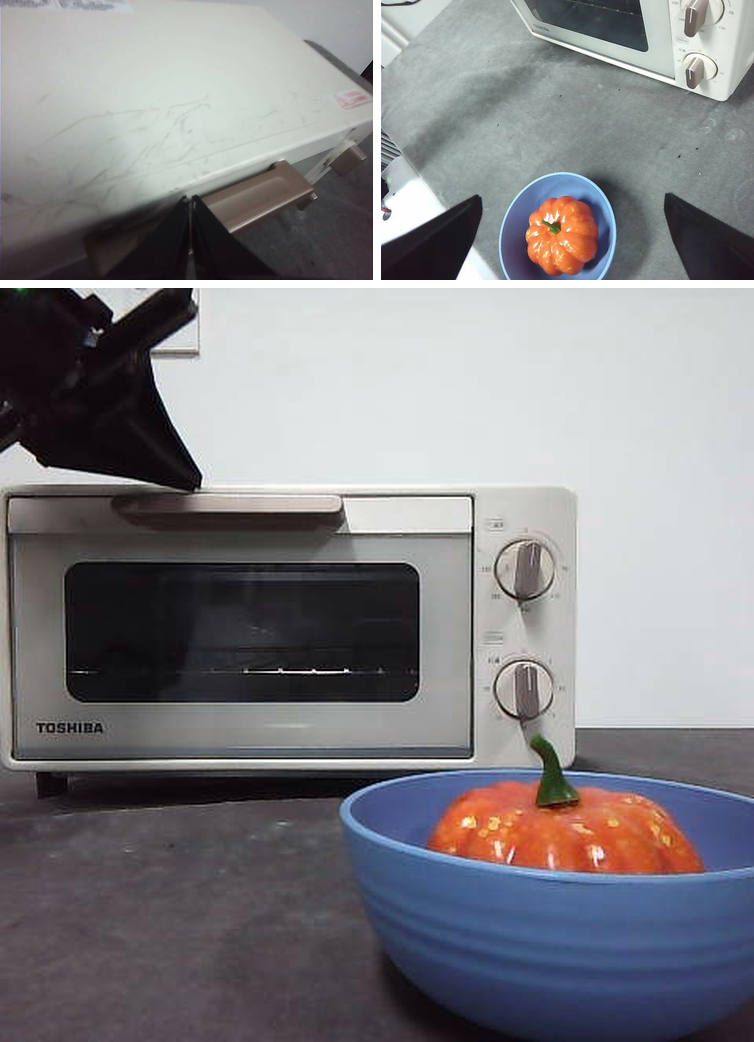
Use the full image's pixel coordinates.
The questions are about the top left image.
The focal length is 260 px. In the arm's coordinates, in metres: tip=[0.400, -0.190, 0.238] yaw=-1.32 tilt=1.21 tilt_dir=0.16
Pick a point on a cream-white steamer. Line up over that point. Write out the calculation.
Cream-white steamer: pixel (152, 105)
Spot straight below the gripper: (192, 204)
Offset right in the picture ≈ -0.026 m
Offset up in the picture ≈ 0.062 m
Picture right, in the arm's axes = (cos(yaw), sin(yaw)) = (cos(-1.32), sin(-1.32)) = (0.248, -0.969)
Picture up, in the arm's axes = (-sin(yaw), cos(yaw)) = (0.969, 0.248)
Move = offset right * picture right + offset up * picture up = -0.026 * (0.248, -0.969) + 0.062 * (0.969, 0.248) = (0.054, 0.041) m
Goal = tip + move = (0.400, -0.190) + (0.054, 0.041) = (0.454, -0.149) m
Length of the move = sqrt(0.054^2 + 0.041^2) = 0.068 m
Lined up to begin with (within 0.02 m)? 0.068 >= 0.02, so no
